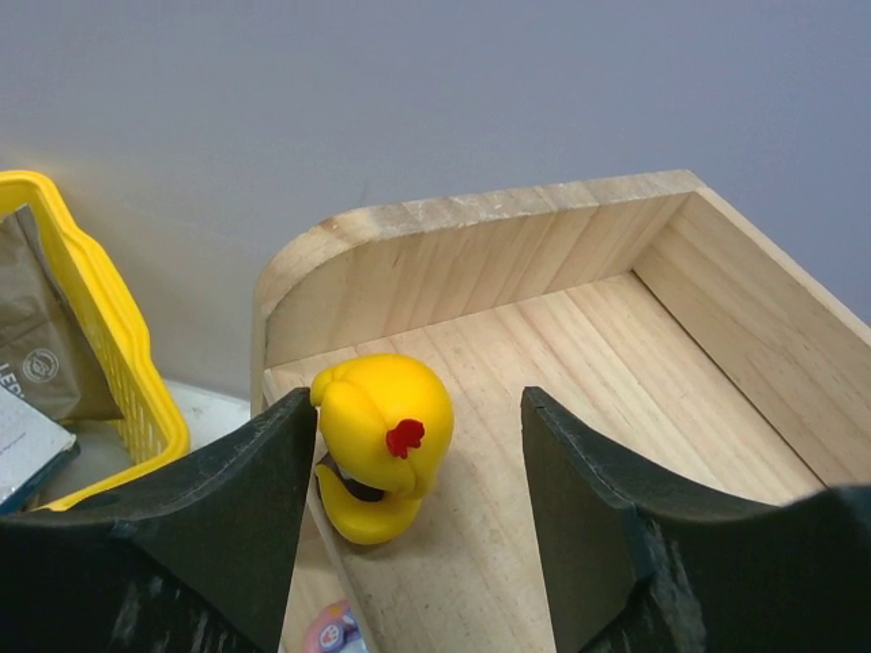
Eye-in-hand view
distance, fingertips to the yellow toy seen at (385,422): 3.1 cm
